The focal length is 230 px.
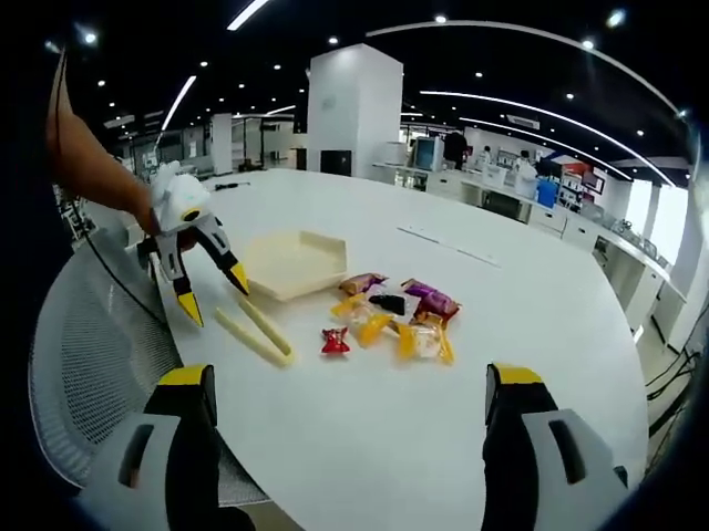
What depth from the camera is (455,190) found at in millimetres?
2210

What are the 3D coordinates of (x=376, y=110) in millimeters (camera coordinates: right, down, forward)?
(355, -2189, 2717)

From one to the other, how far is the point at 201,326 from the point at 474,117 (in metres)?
7.140

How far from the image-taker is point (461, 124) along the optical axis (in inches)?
200.83

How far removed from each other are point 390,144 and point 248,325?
2887mm

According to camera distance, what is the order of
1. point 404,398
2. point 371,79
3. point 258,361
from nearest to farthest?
point 404,398
point 258,361
point 371,79

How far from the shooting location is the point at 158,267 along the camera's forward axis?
1.289 ft

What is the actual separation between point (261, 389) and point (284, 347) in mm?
63

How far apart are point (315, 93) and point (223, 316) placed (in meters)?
3.735

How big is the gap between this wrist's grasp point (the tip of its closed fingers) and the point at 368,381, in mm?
120

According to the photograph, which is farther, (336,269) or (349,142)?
(349,142)

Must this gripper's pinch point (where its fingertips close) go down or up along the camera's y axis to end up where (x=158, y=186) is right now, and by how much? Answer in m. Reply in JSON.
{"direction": "up", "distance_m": 0.146}

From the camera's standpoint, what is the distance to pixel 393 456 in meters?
0.152

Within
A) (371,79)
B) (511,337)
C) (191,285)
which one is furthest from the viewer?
(371,79)

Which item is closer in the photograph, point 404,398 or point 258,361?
point 404,398

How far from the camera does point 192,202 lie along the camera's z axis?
8.51 inches

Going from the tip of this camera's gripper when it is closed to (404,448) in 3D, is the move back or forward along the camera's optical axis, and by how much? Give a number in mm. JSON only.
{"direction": "forward", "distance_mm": 31}

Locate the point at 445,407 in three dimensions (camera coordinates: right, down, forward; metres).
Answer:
(0.097, 0.144, 0.194)

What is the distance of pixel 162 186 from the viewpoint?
187mm

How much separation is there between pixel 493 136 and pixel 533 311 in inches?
280.70

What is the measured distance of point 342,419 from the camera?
186 millimetres

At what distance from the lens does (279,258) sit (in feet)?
1.461

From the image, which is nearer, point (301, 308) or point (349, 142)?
point (301, 308)

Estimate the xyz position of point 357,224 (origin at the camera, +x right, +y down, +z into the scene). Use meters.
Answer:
(0.019, -0.121, 0.647)

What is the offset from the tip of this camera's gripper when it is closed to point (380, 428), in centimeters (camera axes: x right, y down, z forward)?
(1.6, 9.4, 5.0)

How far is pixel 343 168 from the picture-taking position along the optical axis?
9.332ft

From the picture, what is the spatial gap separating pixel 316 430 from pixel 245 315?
192 mm
